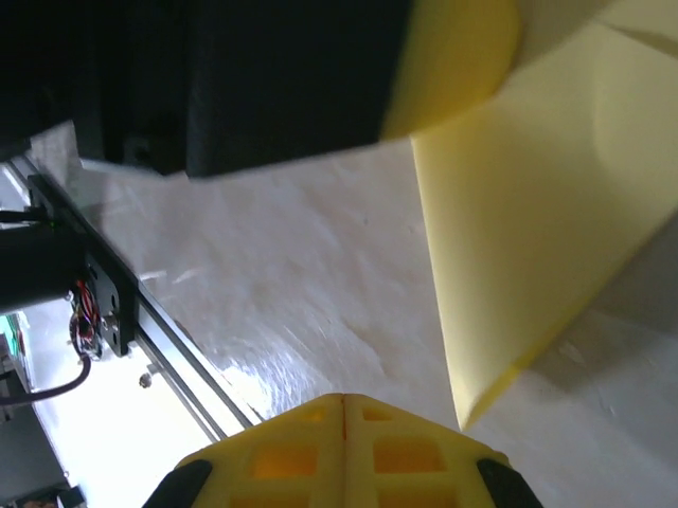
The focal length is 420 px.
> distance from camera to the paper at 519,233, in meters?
0.100 meters
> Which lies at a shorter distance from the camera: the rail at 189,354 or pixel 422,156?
pixel 422,156
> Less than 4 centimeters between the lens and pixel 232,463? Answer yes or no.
no
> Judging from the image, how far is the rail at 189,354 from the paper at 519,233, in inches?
8.2 inches
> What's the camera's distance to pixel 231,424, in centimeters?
22.9 centimeters
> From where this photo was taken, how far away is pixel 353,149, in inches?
2.9 inches
